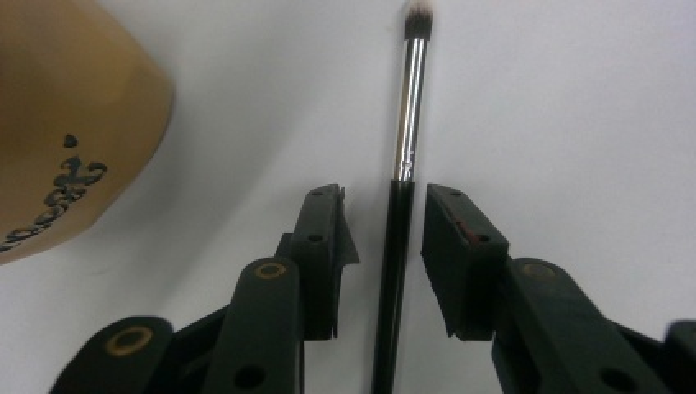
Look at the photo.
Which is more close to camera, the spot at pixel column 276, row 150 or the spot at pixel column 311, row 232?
spot at pixel column 311, row 232

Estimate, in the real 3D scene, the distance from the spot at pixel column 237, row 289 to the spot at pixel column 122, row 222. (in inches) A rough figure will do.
3

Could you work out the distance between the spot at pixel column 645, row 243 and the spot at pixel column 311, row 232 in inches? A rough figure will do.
4

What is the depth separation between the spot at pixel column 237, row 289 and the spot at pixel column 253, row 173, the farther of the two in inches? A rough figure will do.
2

